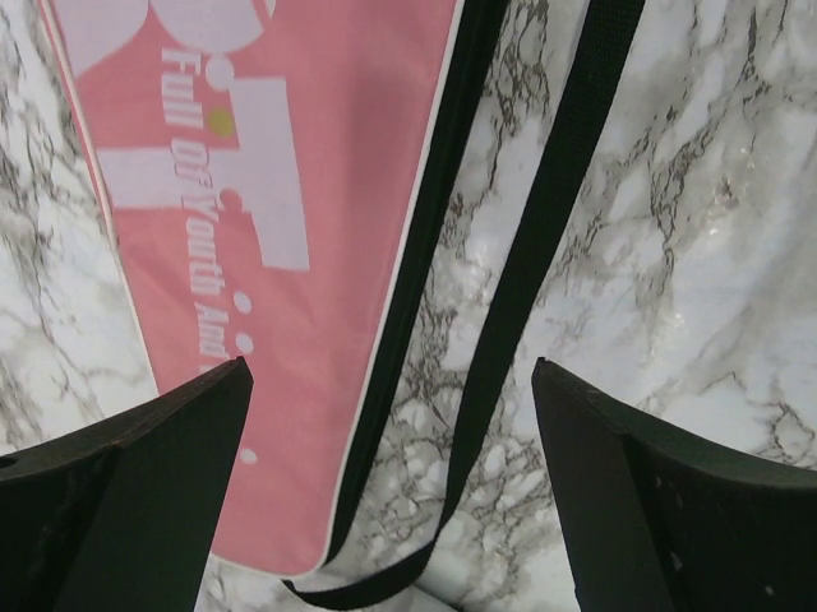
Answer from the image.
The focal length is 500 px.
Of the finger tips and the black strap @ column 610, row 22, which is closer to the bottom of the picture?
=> The finger tips
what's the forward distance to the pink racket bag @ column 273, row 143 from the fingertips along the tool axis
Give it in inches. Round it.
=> About 4 inches
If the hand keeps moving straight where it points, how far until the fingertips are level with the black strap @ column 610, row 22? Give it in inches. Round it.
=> About 4 inches
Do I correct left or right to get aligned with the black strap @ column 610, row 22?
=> Right
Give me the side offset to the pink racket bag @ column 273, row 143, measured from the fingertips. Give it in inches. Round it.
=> Left 2 inches
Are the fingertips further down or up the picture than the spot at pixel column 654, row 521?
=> Up
